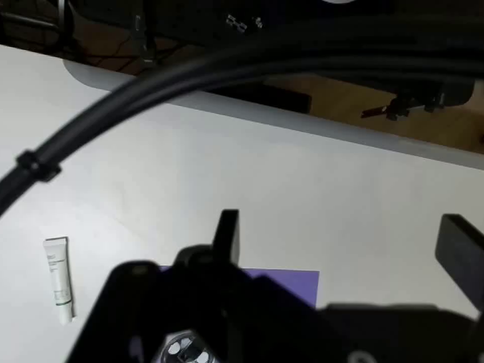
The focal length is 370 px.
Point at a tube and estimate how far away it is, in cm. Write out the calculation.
Pixel: (58, 274)
Opposite edges: (55, 238), (66, 323)
Size in the image = sqrt((66 - 55)**2 + (323 - 238)**2) = 86 px
Actual size ~ 14.5 cm
Depth = focal length * actual size / size in the image = 370 * 14.5 / 86 = 62.4 cm
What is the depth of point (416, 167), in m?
0.77
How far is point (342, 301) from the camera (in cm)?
75.7
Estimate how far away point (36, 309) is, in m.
0.62
